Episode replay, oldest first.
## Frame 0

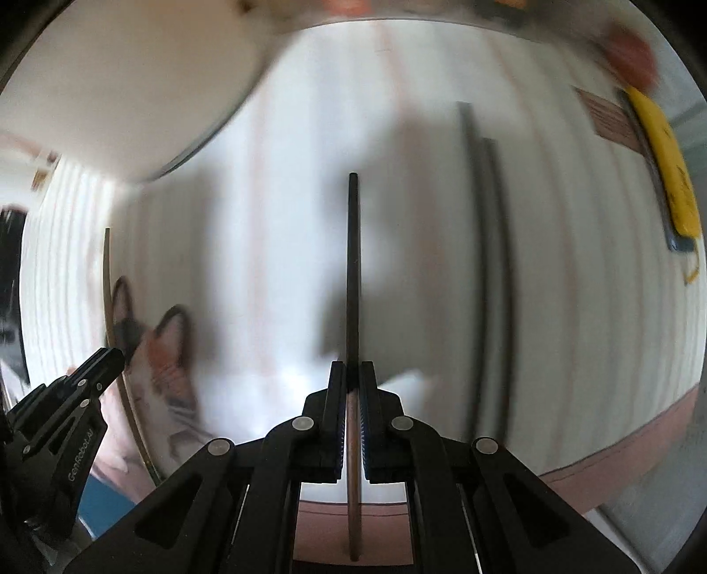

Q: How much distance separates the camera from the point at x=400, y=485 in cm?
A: approx. 11.6cm
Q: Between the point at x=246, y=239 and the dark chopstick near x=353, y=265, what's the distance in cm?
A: approx. 5.3cm
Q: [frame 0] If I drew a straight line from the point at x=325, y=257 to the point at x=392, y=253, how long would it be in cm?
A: approx. 2.9cm
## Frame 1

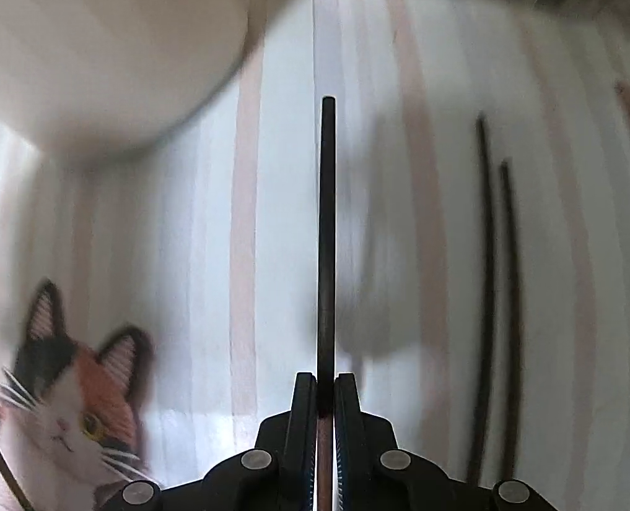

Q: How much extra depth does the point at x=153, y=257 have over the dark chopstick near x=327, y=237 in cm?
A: approx. 3.8cm
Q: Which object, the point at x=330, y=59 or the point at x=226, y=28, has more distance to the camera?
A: the point at x=330, y=59
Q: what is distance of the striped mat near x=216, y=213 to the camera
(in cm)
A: approx. 16.8cm
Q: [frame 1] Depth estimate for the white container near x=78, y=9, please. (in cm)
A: approx. 8.9cm
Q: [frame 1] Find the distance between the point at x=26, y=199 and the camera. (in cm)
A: approx. 18.2cm
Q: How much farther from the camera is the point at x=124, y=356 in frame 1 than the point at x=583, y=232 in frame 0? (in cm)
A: 5.6cm
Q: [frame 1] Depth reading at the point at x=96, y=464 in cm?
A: approx. 15.0cm
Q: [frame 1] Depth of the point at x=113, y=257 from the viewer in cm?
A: approx. 16.9cm
